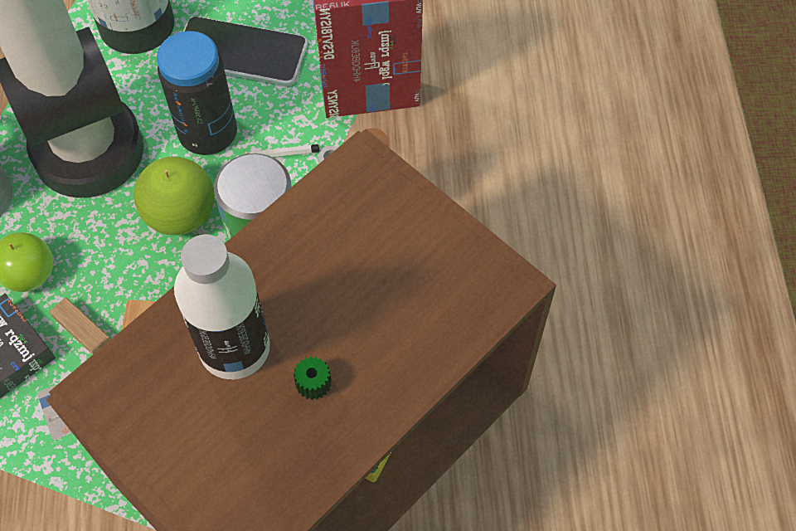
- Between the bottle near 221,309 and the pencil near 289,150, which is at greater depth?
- That's the pencil.
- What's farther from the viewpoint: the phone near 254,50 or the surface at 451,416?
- The phone near 254,50 sits farther back.
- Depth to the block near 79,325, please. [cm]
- Maybe 110.0 centimetres.
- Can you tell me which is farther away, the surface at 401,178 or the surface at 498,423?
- That would be the surface at 498,423.
